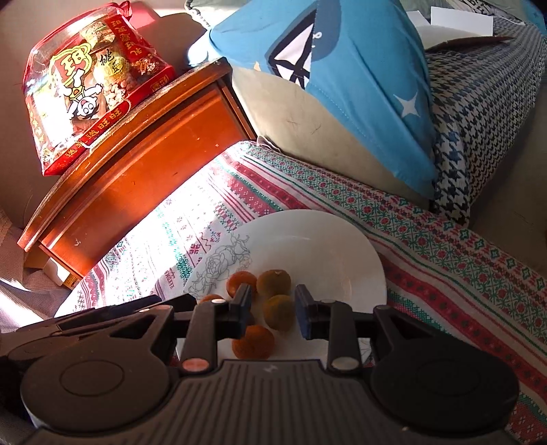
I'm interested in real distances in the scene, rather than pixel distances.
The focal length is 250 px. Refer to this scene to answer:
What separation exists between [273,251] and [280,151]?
0.690 ft

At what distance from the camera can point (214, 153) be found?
16.63 inches

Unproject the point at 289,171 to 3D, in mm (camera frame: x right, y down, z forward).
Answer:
(26, -75, 322)

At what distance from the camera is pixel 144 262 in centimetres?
34.0

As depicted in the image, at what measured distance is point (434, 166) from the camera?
0.198 metres

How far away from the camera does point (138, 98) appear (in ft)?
1.493

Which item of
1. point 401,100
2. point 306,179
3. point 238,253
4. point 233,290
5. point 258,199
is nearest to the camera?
point 401,100

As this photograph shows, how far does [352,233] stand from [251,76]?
0.249 metres

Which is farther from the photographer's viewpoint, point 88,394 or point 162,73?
point 162,73

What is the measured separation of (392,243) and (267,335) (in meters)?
0.127

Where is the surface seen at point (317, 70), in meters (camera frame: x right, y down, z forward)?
(0.042, -0.140, 0.189)

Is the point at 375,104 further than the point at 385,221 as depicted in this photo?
No

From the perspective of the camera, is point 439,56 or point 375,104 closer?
point 375,104

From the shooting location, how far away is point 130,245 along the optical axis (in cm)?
38.7

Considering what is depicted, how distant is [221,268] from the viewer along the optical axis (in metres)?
0.268

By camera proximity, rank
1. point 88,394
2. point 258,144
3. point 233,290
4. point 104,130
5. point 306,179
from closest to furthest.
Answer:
point 88,394 → point 233,290 → point 306,179 → point 258,144 → point 104,130

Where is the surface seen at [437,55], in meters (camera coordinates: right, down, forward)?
(0.305, -0.318, 0.304)

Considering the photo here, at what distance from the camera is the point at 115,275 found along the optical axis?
1.180ft

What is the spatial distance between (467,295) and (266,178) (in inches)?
11.07

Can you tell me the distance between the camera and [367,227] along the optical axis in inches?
8.88

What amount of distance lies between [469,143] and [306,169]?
23.4cm

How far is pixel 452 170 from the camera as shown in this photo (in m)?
0.230

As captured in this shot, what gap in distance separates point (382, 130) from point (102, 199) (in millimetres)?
412
